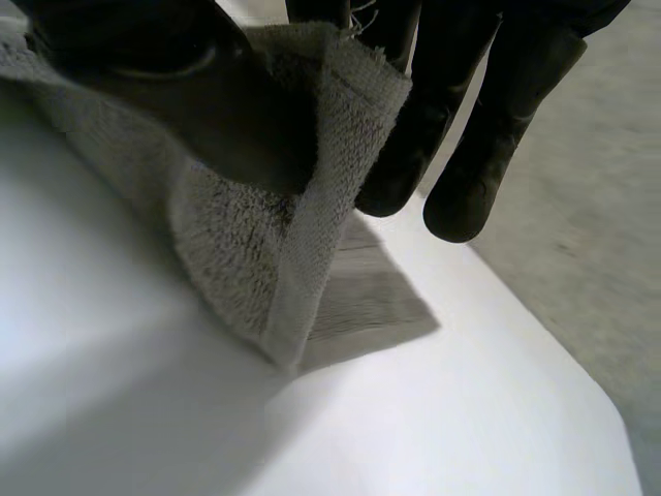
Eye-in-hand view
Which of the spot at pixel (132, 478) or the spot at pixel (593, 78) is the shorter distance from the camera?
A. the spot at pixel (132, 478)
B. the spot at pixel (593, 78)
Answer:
A. the spot at pixel (132, 478)
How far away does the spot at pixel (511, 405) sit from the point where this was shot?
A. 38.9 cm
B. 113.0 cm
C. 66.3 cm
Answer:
A. 38.9 cm
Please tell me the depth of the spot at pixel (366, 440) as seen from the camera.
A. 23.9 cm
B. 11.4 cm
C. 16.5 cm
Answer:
A. 23.9 cm
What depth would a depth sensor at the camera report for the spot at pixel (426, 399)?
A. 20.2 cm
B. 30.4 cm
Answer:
B. 30.4 cm
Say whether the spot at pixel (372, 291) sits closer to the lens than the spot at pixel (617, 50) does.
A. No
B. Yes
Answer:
B. Yes
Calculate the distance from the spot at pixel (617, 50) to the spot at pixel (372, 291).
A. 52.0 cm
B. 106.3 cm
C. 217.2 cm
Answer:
A. 52.0 cm
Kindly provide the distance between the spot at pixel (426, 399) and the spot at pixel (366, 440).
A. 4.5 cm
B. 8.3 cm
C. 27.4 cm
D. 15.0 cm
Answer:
B. 8.3 cm
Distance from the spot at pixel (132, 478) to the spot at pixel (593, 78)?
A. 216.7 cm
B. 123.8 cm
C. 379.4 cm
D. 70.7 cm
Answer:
D. 70.7 cm
